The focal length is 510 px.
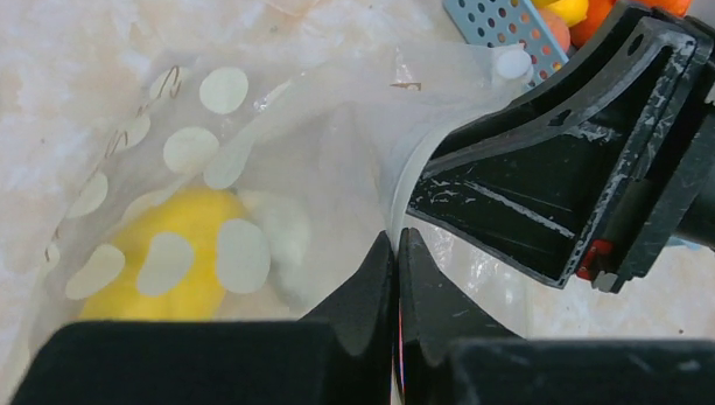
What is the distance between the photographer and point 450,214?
0.661 ft

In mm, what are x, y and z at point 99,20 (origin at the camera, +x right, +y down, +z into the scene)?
(-163, -116, 326)

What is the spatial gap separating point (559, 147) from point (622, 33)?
0.054 metres

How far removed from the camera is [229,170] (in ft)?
1.031

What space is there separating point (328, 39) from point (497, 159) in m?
0.241

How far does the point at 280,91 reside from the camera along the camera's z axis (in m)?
0.352

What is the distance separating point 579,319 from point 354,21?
0.307 meters

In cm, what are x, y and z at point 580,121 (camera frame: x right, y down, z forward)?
(7.5, -2.7, 16.3)

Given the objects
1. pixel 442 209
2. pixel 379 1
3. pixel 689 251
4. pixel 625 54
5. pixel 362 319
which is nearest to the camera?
pixel 362 319

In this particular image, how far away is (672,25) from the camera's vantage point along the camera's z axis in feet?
0.499

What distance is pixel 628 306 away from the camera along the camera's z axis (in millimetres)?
433

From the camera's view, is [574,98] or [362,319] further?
[574,98]

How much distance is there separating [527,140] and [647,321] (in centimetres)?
35.6

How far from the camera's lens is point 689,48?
139mm

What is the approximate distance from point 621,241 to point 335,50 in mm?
269

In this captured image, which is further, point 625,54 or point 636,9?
point 636,9

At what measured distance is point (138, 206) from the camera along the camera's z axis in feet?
0.967

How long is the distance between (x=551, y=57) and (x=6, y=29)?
1.166 ft

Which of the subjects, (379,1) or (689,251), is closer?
(379,1)

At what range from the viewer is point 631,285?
0.441 metres

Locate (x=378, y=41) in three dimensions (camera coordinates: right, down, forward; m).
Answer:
(0.017, -0.130, 0.401)

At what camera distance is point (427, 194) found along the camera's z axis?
0.201 meters

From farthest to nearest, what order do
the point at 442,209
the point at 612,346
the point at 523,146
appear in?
the point at 442,209 → the point at 523,146 → the point at 612,346
